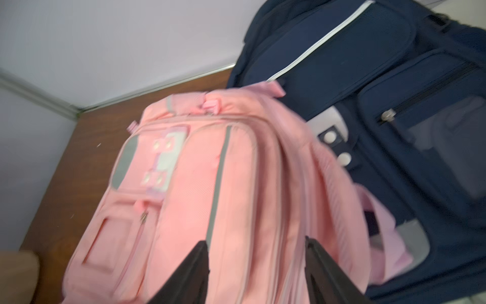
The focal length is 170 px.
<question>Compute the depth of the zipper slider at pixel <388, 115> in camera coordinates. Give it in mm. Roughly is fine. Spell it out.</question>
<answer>Two hundred twenty millimetres.</answer>
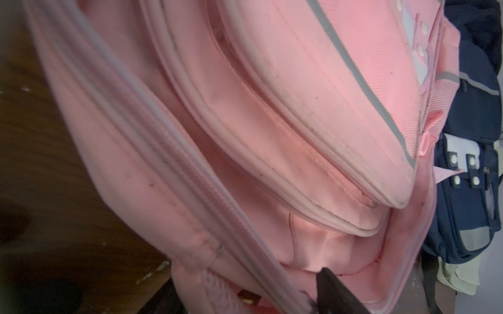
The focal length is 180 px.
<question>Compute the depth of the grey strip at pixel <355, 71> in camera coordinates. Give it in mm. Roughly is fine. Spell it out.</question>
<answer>Ninety-four millimetres.</answer>
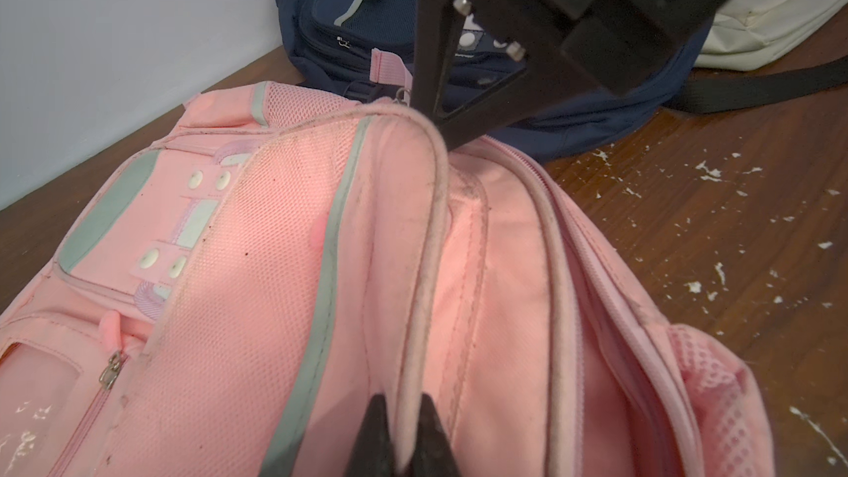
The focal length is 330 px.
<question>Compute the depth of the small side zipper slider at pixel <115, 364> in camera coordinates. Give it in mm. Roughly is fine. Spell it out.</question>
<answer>One hundred eighty-six millimetres.</answer>
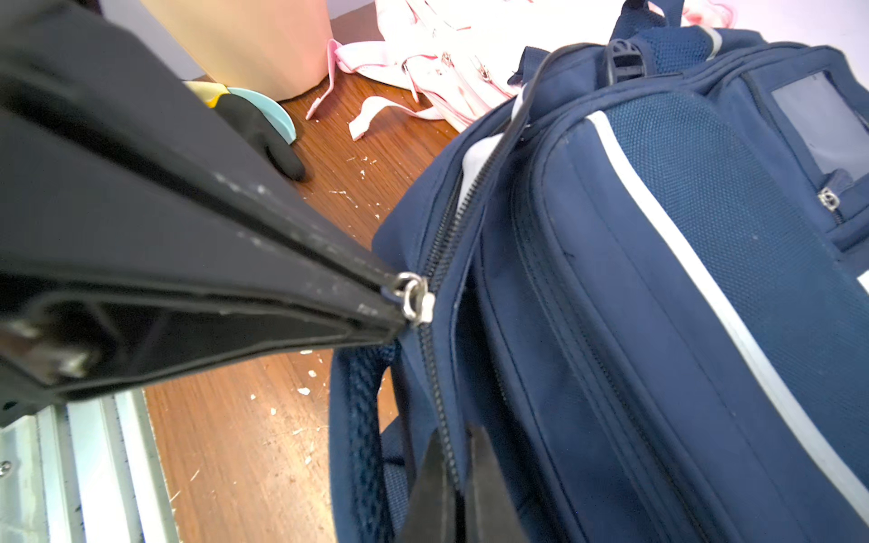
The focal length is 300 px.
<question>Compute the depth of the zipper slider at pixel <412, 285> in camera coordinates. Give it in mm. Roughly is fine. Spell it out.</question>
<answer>Eighty-nine millimetres.</answer>
